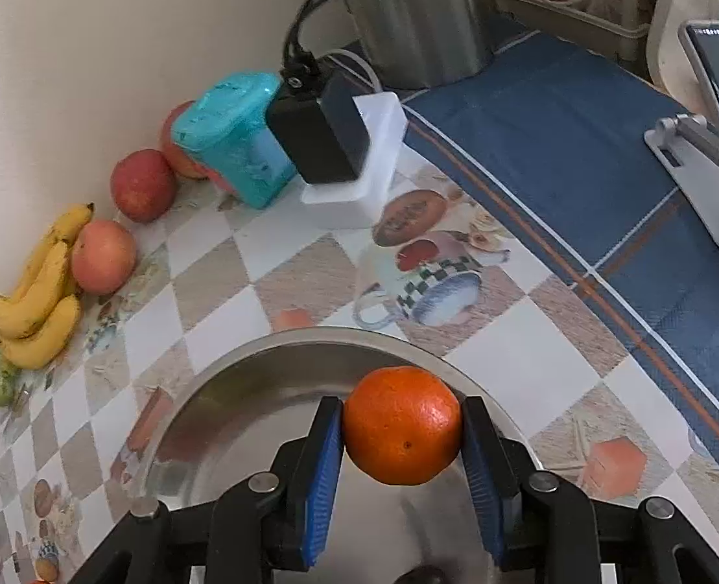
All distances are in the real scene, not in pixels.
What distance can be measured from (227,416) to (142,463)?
0.214ft

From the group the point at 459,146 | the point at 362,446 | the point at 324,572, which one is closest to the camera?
the point at 362,446

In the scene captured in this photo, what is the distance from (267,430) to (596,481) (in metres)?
0.18

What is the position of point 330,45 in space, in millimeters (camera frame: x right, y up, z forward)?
(-41, 296, 412)

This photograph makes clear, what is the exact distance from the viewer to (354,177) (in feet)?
0.80

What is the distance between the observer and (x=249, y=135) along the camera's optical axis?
10.30 inches

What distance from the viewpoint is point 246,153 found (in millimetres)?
270

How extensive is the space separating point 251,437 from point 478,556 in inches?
5.52

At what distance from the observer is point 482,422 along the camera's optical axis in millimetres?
97

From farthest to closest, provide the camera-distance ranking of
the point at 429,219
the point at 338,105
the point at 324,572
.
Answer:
the point at 429,219 > the point at 338,105 > the point at 324,572

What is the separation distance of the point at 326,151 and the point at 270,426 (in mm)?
162

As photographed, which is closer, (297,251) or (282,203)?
(297,251)

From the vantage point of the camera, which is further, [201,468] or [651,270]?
[201,468]

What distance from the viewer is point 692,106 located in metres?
0.23

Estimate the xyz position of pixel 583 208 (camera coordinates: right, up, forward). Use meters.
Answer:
(0.135, 0.053, 0.211)

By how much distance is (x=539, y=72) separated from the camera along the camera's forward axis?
28.6 cm

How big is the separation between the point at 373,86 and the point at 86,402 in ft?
1.28

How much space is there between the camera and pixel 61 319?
32.9 cm

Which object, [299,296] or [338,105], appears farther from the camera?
[299,296]

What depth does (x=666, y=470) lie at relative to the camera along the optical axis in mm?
130

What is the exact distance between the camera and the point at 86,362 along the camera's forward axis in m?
0.32

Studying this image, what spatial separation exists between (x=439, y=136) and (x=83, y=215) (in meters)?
0.36

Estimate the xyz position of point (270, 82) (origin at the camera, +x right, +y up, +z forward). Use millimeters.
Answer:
(-67, 152, 256)
